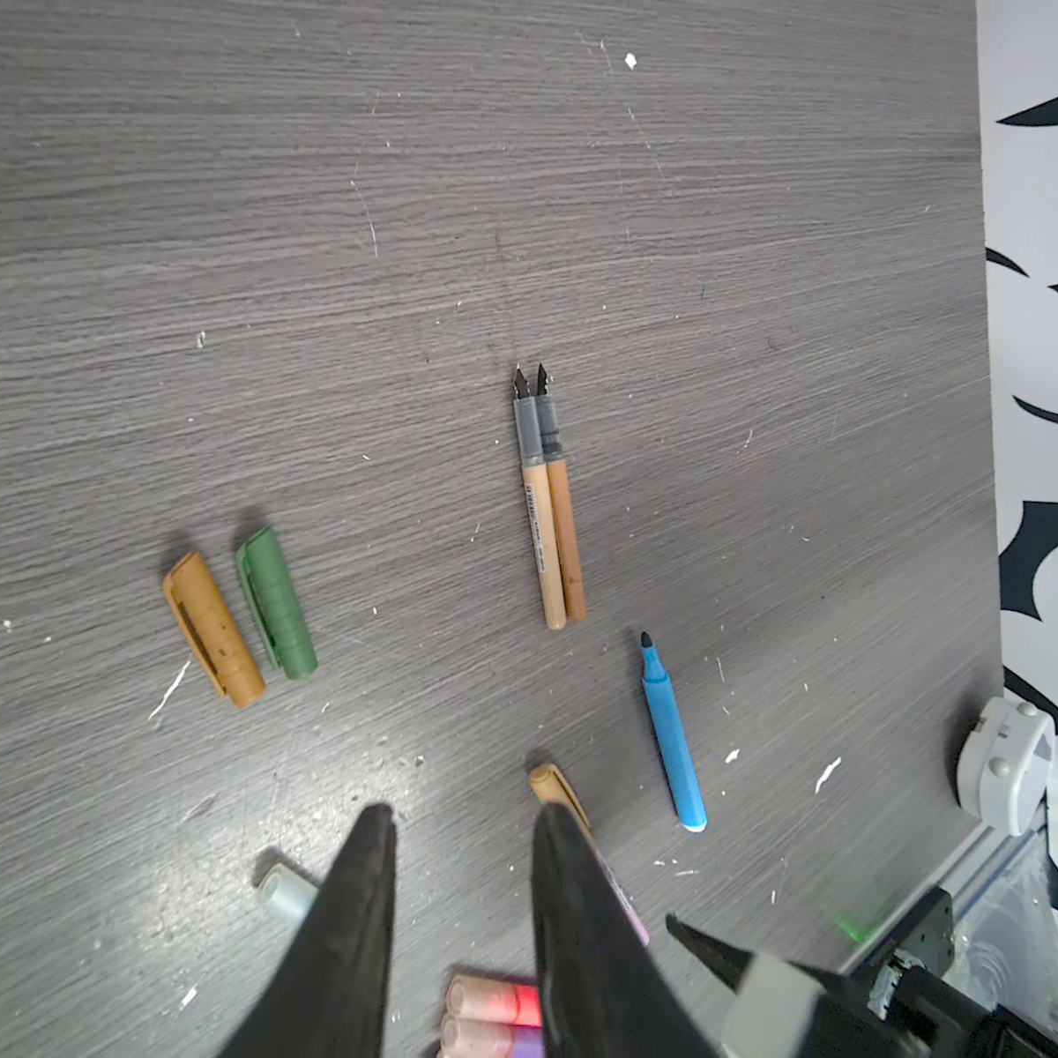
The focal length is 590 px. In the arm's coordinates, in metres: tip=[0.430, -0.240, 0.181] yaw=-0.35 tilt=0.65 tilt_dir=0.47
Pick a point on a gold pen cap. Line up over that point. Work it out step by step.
Gold pen cap: at (189, 585)
Going straight down, the gripper lands at: (268, 641)
Error right in the picture ≈ -0.029 m
Error up in the picture ≈ 0.022 m
Picture right, in the arm's axes = (cos(yaw), sin(yaw)) = (cos(-0.35), sin(-0.35)) = (0.939, -0.343)
Picture up, in the arm's axes = (-sin(yaw), cos(yaw)) = (0.343, 0.939)
Move = error right × picture right + error up × picture up = -0.029 × (0.939, -0.343) + 0.022 × (0.343, 0.939) = (-0.020, 0.031) m
New position = tip + move = (0.430, -0.240) + (-0.020, 0.031) = (0.410, -0.209) m
Distance to move = √((-0.020)² + 0.031²) = 0.037 m
Already lined up (within 0.02 m)? 0.037 ≥ 0.02, so no
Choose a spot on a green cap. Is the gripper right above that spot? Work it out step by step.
Green cap: at (265, 578)
Going straight down, the gripper lands at: (268, 641)
Error right in the picture ≈ -0.002 m
Error up in the picture ≈ 0.023 m
Picture right, in the arm's axes = (cos(yaw), sin(yaw)) = (cos(-0.35), sin(-0.35)) = (0.939, -0.343)
Picture up, in the arm's axes = (-sin(yaw), cos(yaw)) = (0.343, 0.939)
Move = error right × picture right + error up × picture up = -0.002 × (0.939, -0.343) + 0.023 × (0.343, 0.939) = (0.006, 0.022) m
New position = tip + move = (0.430, -0.240) + (0.006, 0.022) = (0.436, -0.218) m
Distance to move = √(0.006² + 0.022²) = 0.023 m
Lined up (within 0.02 m)? 0.023 ≥ 0.02, so no
